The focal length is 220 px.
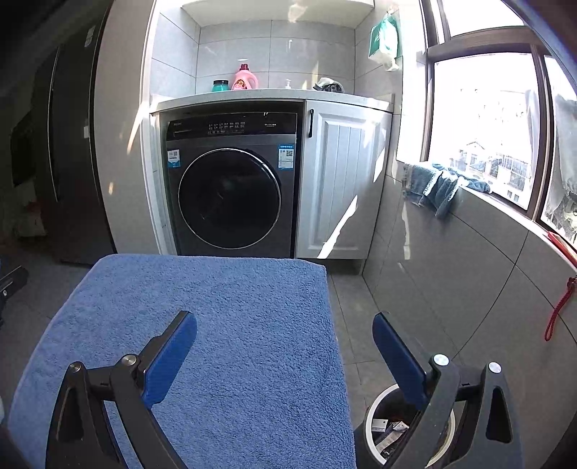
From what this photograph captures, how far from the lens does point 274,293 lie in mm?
414

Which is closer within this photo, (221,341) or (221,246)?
(221,341)

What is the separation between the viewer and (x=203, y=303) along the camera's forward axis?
380 millimetres

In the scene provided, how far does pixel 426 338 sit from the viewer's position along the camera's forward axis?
0.607m

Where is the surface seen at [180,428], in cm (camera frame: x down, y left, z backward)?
(21.8, 12.9, -18.5)

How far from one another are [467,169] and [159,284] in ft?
3.305

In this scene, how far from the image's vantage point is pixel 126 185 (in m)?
0.831

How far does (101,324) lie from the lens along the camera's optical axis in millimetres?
297

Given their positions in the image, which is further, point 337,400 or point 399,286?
point 399,286

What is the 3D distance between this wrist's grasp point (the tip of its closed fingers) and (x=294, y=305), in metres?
0.266

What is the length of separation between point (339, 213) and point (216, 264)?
29.12 inches

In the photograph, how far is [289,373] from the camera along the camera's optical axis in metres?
0.273

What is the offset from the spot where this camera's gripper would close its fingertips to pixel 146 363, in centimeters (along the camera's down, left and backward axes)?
(0.6, 5.3, 6.5)

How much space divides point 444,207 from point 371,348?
626 millimetres

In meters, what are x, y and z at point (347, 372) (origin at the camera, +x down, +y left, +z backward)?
(0.464, -0.241, -0.736)

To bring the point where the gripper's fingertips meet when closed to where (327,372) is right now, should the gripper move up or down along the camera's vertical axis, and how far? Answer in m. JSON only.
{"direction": "down", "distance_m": 0.133}

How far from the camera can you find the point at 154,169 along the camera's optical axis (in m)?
0.875

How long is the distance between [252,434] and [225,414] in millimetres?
43

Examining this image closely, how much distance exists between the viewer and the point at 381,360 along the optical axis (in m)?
0.766

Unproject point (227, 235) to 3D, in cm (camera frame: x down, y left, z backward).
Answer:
(-7.6, 27.7, -104.1)

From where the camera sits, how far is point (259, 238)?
1050 millimetres

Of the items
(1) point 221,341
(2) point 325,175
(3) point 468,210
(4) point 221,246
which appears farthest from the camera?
(4) point 221,246

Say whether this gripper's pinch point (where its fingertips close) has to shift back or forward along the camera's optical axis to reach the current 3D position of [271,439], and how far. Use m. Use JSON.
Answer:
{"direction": "forward", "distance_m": 0.059}

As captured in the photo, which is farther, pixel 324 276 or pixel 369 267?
pixel 369 267

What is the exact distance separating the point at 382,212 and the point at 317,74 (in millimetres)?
1065

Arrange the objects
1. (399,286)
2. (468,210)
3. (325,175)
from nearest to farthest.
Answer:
(468,210), (399,286), (325,175)

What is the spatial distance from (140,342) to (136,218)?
0.865m
